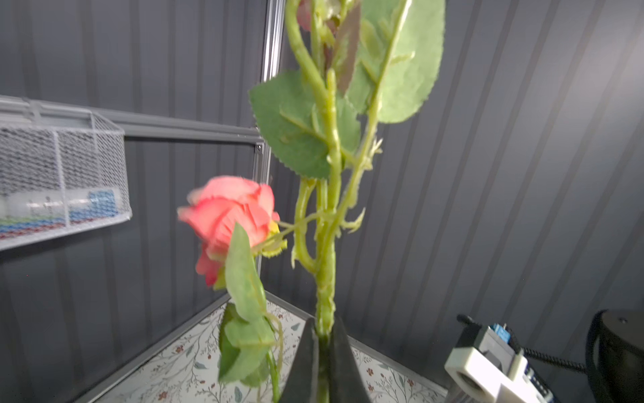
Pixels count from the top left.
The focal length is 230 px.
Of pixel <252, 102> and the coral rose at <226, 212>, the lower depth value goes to pixel <252, 102>.
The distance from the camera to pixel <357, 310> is 648 millimetres.
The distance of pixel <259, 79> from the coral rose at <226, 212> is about 560 millimetres.
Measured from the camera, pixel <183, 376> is 460 millimetres away.
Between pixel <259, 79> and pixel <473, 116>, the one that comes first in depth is pixel <473, 116>.
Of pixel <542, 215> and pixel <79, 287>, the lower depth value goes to pixel <79, 287>.
